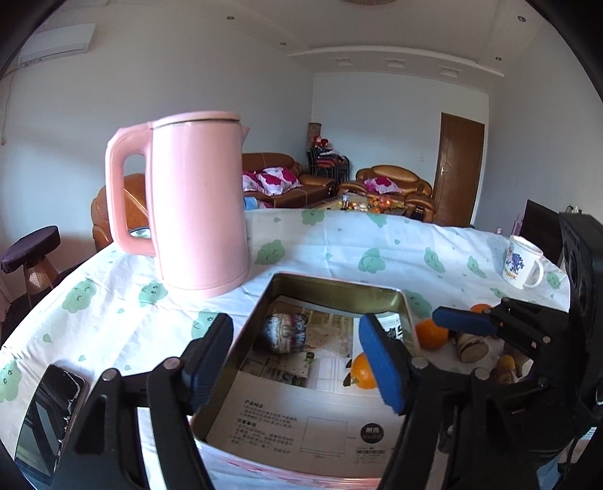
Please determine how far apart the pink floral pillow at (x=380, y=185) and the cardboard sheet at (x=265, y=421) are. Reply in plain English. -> They're about 3577 mm apart.
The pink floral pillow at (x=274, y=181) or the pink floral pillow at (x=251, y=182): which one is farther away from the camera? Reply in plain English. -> It's the pink floral pillow at (x=274, y=181).
